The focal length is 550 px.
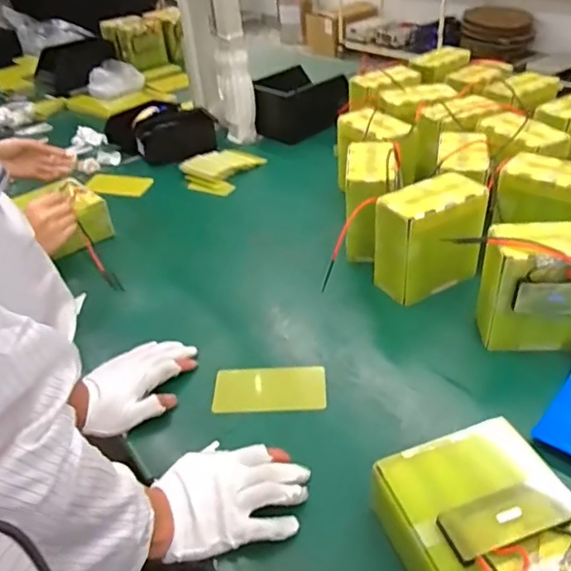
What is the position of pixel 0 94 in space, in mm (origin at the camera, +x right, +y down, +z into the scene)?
(-892, -597, 1707)

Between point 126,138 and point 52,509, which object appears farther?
point 126,138

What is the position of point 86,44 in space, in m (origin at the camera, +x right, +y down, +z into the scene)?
(-0.654, -0.793, 1.794)

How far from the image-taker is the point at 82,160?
1.185 meters

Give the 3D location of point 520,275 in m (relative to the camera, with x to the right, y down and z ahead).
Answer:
(0.265, -0.011, 0.615)

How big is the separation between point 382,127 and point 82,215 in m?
0.537

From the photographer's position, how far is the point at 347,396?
0.652m

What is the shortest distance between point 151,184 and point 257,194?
220mm

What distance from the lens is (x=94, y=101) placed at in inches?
63.86

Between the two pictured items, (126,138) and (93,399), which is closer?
(93,399)

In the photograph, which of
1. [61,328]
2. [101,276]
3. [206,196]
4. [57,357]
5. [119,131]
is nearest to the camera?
[57,357]

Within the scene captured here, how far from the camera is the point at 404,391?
658 mm

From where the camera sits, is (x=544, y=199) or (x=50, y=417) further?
(x=544, y=199)

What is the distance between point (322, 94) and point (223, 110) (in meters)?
0.234

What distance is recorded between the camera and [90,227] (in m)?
0.937

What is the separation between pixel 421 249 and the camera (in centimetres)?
72.8

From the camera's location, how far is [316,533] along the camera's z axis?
1.690ft

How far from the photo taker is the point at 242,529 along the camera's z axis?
497 millimetres

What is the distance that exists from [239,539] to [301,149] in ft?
3.041

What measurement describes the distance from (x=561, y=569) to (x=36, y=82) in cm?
186.8

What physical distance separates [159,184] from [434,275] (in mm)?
617

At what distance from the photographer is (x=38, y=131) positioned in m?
1.469

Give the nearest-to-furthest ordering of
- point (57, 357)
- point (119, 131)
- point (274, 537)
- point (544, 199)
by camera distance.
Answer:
point (57, 357) < point (274, 537) < point (544, 199) < point (119, 131)
